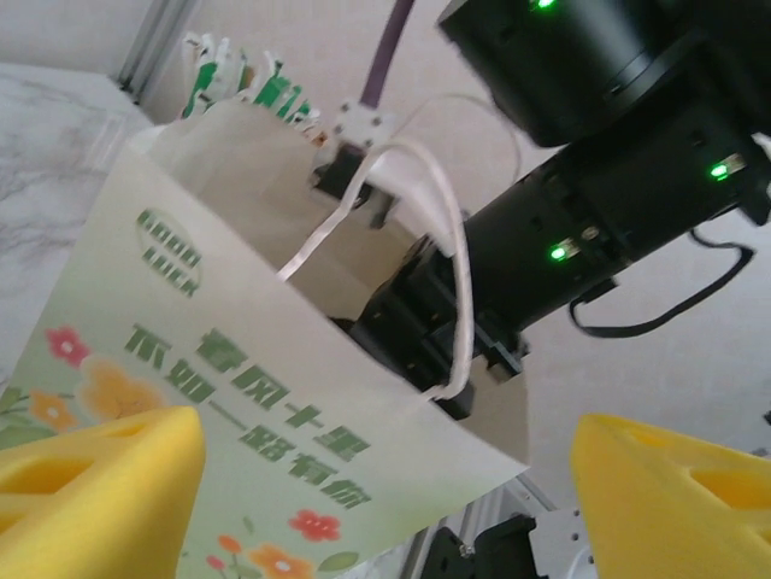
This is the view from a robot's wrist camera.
The distance from the fingertips to the paper bag near (333, 463) is 14.1cm.
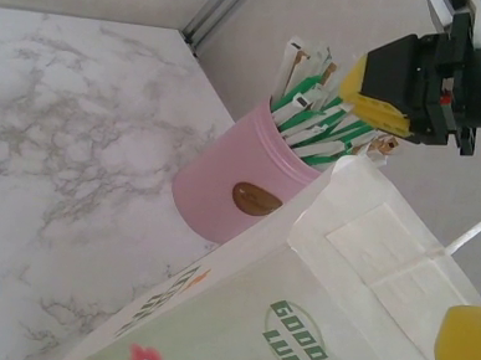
The distance from the fingertips to the paper bag near (281, 358) is 11.3cm.
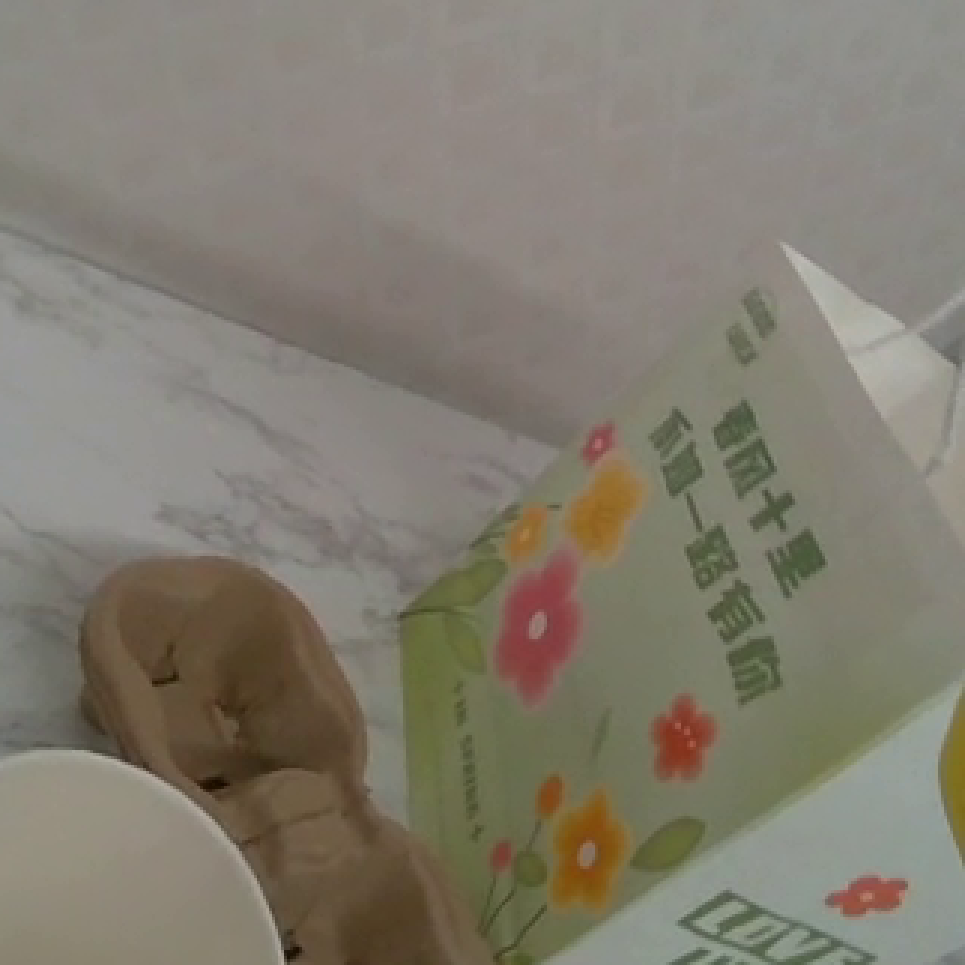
The distance from the fingertips to the cup near (61, 918) is 21.2cm.
